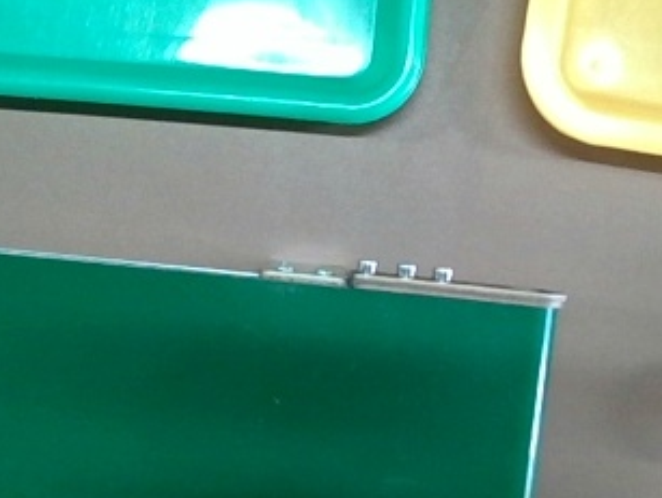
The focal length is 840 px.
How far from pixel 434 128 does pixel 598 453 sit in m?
0.166

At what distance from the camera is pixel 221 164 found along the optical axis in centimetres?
37.9

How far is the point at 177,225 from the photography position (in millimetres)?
381

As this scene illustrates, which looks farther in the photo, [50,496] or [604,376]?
[604,376]

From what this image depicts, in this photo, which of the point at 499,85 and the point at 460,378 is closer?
the point at 460,378

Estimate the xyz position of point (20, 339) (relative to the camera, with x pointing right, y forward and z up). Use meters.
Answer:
(-0.118, 0.314, -0.035)

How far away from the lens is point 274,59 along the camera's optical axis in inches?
14.72

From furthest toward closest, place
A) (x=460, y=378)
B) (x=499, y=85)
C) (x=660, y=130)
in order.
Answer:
(x=499, y=85)
(x=660, y=130)
(x=460, y=378)

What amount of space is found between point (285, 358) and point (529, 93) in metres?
0.163

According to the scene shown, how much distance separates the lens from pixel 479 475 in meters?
0.313

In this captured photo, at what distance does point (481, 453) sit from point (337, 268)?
0.359 feet

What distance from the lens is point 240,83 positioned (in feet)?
1.194

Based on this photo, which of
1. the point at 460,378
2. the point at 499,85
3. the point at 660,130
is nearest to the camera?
the point at 460,378

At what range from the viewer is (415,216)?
0.377m

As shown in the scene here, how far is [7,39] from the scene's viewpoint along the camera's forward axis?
378 millimetres

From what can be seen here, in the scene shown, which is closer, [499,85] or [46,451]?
[46,451]

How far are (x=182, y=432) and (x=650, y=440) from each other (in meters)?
0.213

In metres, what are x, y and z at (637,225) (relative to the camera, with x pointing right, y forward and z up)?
(0.137, 0.373, 0.010)

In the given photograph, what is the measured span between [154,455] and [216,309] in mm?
61

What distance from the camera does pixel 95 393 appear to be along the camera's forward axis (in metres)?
0.314

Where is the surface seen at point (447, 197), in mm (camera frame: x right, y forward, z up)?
(52, 376, 23)

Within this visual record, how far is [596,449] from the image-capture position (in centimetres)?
38.0
